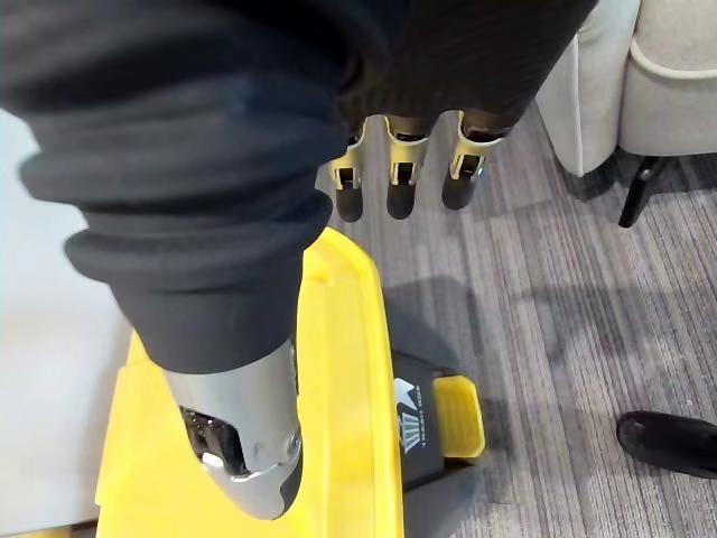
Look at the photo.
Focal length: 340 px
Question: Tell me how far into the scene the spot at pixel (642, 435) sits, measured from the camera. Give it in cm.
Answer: Around 44.2 centimeters.

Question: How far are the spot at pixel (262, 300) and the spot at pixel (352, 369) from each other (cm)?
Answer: Close to 21.4 centimeters.

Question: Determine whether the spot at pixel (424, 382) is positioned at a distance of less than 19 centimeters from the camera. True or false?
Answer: False

